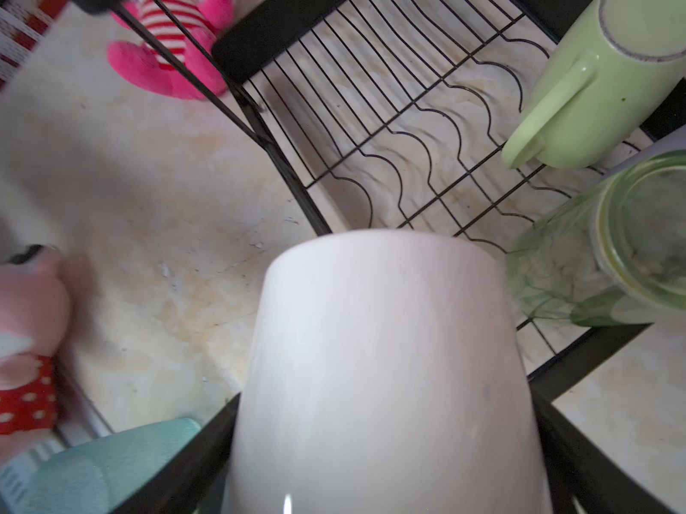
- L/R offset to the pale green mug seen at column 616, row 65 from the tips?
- Right 5.5 inches.
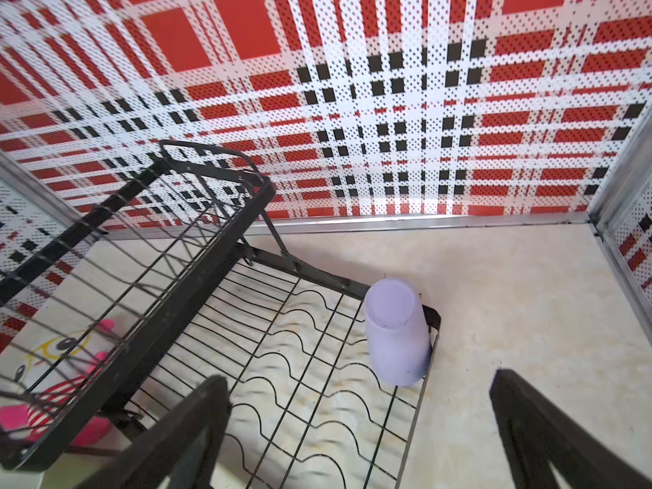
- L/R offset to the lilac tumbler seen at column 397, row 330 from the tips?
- Right 1.5 inches.
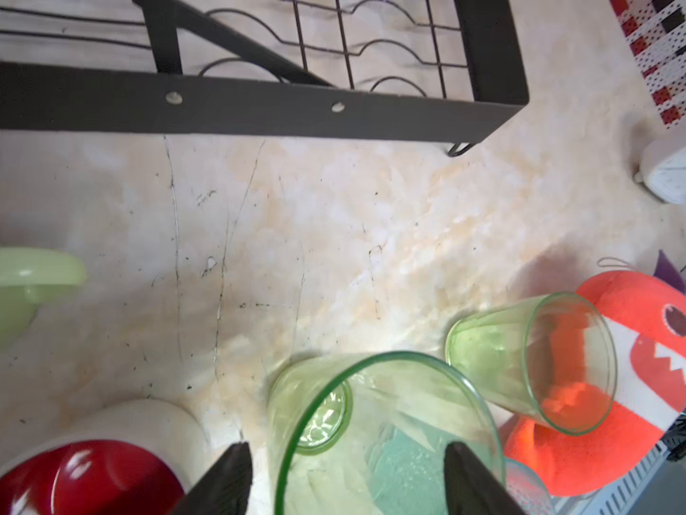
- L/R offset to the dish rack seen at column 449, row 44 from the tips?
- Right 4.0 inches.
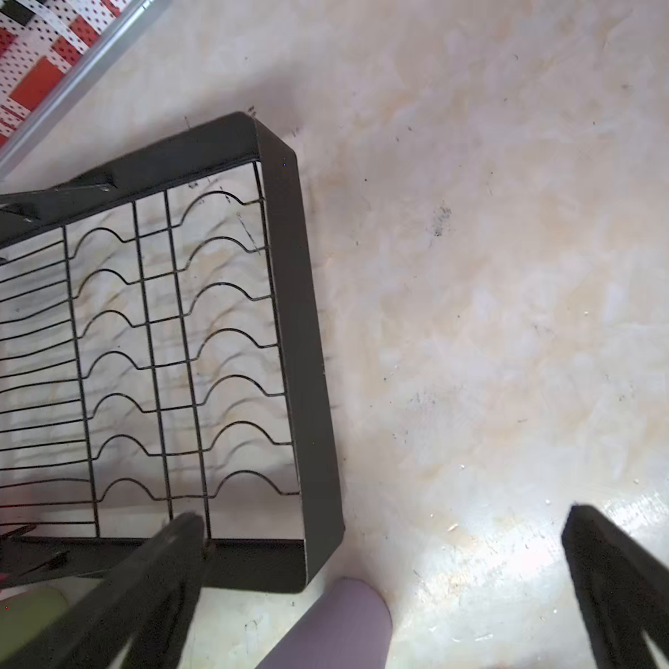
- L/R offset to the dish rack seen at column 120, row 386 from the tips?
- Left 9.6 inches.
